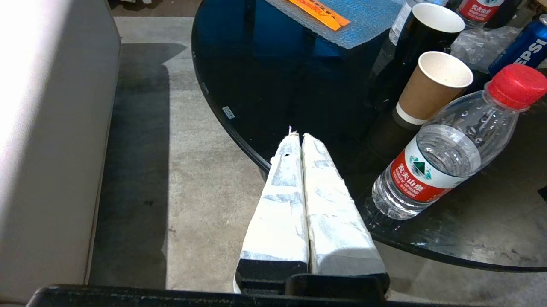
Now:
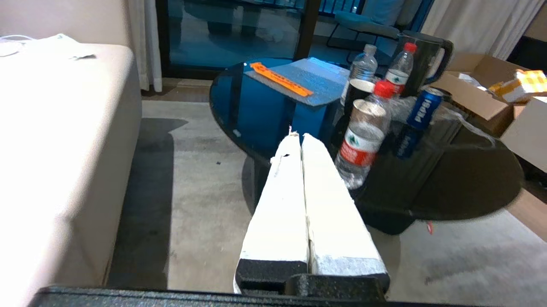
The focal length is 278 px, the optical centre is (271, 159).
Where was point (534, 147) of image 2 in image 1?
out of view
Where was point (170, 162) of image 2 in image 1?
[165, 106]
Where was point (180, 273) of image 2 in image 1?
[180, 253]
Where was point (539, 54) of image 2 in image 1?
out of view
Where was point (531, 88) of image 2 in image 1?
out of view
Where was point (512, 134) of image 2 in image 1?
out of view
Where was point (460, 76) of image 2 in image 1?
out of view
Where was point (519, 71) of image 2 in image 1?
out of view
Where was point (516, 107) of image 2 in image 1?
out of view
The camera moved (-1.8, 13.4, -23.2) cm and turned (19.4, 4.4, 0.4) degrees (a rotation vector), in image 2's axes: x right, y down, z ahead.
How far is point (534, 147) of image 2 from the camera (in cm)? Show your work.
Same point in image 1: out of view, so can't triangulate
Depth ≈ 152.0 cm
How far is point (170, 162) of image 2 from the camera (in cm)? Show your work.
Same point in image 1: (165, 106)
Lens distortion: small
Corrected for the turn = (165, 106) rotated by (-19.4, -4.4, -0.4) degrees = (140, 202)
Shift in y = 202 − 162 = 40 px
Pixels from centre = 202 − 159 = 43 px
Depth = (focal length × move down − pixels from centre × move ahead) ÷ shift = (278 × 13.4 − 43 × (-23.2)) ÷ 40 = (3725.2 − (-997.6)) ÷ 40 = 4722.8 ÷ 40 = 118.1 cm
